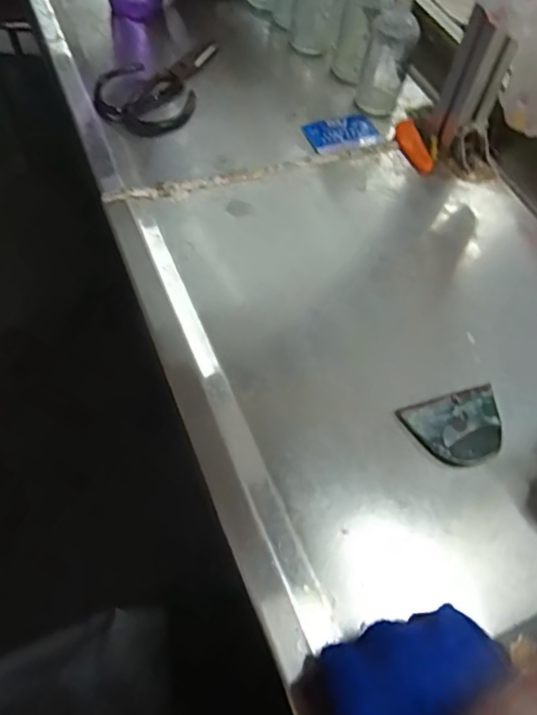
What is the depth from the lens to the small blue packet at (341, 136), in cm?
62.6
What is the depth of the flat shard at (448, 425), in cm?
42.9
